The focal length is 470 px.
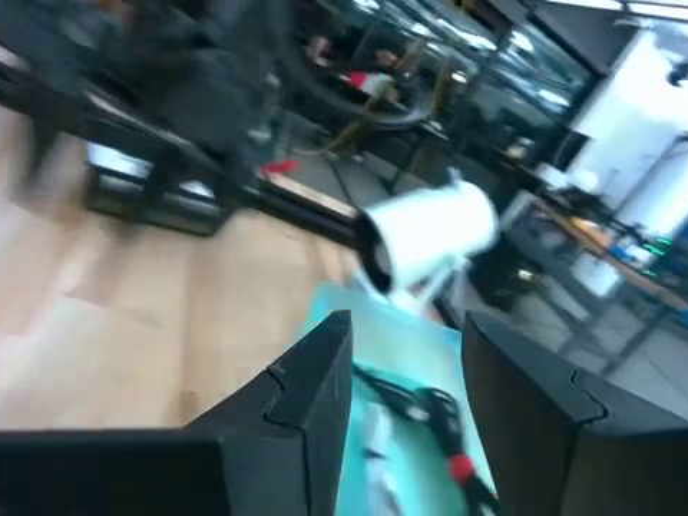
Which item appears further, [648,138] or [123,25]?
[648,138]

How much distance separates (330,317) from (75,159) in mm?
498

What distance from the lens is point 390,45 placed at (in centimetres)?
435.3

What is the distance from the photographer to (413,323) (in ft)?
1.530

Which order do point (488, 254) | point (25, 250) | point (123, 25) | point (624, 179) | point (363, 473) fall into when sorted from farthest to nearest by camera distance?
1. point (624, 179)
2. point (488, 254)
3. point (25, 250)
4. point (363, 473)
5. point (123, 25)

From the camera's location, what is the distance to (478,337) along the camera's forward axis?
93mm

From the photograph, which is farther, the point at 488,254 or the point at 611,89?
the point at 611,89

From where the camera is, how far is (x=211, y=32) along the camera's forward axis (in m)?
0.251

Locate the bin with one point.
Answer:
(333,304)

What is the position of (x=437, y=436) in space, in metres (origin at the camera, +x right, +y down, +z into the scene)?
(0.084, 0.159, 0.412)

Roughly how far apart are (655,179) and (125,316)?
429.9cm

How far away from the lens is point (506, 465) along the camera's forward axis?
81 mm

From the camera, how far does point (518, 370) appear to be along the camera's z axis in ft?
0.245

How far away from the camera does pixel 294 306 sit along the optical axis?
495 mm

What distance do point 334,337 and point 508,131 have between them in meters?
5.128

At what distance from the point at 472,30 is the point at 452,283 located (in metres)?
4.473

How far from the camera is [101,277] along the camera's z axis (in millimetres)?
382

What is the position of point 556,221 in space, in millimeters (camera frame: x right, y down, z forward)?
(1602, -275, 3393)
